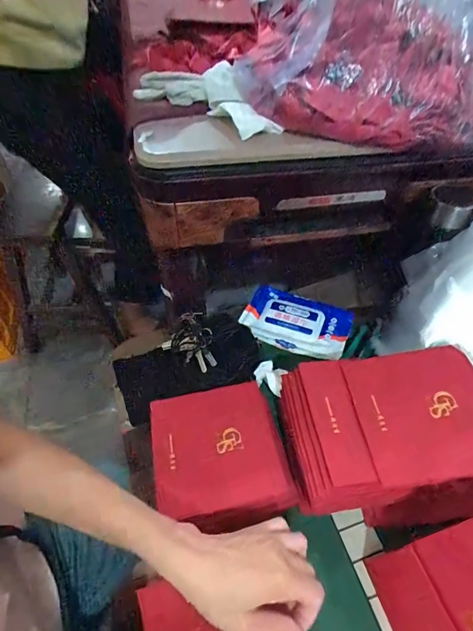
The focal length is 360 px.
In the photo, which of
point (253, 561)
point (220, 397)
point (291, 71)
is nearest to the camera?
point (253, 561)

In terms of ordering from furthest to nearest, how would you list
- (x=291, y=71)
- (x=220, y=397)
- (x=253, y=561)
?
(x=220, y=397) → (x=291, y=71) → (x=253, y=561)

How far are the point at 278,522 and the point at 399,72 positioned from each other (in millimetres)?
469

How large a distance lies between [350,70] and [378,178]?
0.130 meters

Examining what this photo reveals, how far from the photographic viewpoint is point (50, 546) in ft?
1.410

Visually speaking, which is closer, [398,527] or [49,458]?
[49,458]

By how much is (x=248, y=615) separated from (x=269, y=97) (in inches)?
19.20

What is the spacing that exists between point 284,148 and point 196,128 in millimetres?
104

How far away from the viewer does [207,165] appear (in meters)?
0.395

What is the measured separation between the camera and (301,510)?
405mm

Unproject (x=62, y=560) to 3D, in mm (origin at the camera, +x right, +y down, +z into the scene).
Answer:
(-209, 293, 427)

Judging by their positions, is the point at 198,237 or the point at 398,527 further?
the point at 198,237

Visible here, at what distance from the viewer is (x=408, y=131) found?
0.386 meters

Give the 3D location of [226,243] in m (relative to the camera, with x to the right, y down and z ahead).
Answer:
(-0.014, -0.100, 0.497)

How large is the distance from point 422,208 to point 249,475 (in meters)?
0.401

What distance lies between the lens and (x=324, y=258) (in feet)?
1.765

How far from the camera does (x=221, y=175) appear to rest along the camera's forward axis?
0.405 metres

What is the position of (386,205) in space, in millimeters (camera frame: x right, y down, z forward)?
(200, -146, 475)

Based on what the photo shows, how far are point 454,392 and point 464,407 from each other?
0.059 feet

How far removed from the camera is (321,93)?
0.361m

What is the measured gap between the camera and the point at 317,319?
55.2cm

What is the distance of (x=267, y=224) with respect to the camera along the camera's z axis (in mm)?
478

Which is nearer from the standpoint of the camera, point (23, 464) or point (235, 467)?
point (23, 464)
